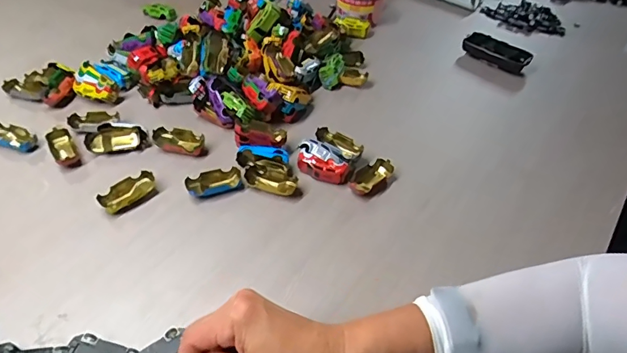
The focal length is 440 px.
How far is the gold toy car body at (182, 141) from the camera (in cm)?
57.3
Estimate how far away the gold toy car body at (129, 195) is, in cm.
51.3
